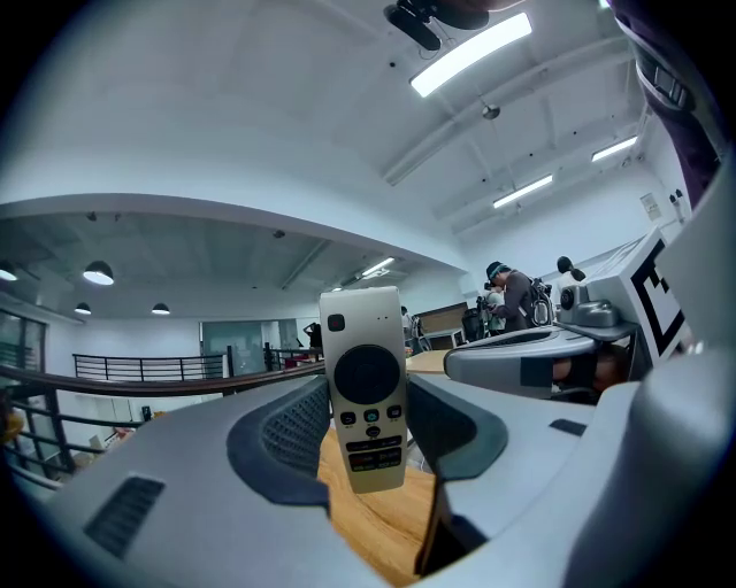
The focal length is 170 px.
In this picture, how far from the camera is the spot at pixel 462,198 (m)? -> Depth: 3.796m.
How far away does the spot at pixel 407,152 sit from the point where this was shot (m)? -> The depth is 2.641m.
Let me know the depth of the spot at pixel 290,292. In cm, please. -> Close to 705.5cm.
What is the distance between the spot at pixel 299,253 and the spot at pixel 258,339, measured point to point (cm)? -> It's about 407.4cm.
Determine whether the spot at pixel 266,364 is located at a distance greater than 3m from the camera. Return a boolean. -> True
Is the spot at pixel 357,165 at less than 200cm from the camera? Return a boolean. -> False
